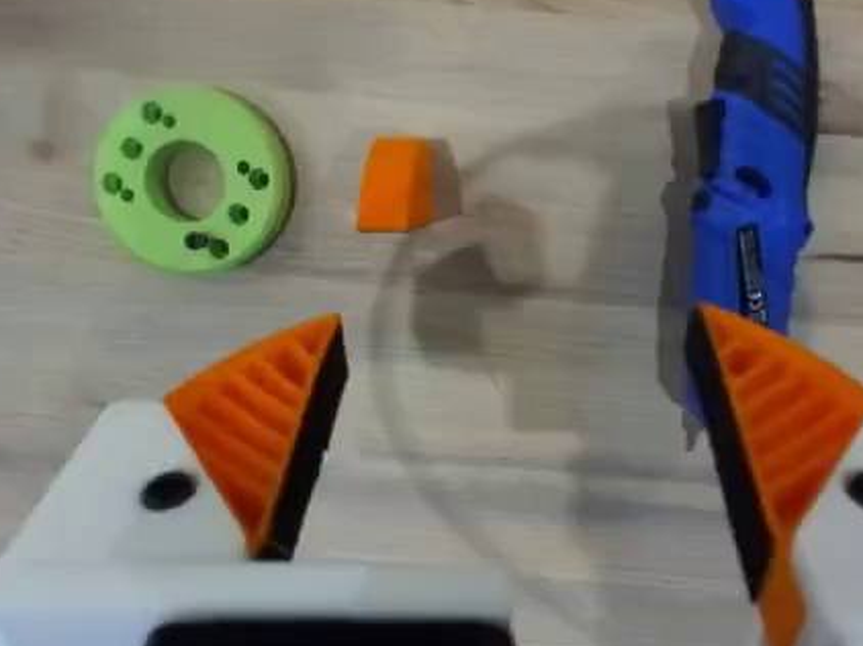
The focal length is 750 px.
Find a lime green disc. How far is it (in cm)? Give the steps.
Location: (178, 117)
Edges: (95, 179), (291, 179)
Apparent span = 291 − 95 = 196 px
Physical span ≈ 9.2 cm
Distance = focal length × physical span ÷ apparent span = 750 × 9.2 ÷ 196 = 35.2 cm
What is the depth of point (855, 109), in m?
0.36
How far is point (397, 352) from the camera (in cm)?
37.7
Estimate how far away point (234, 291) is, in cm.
37.5
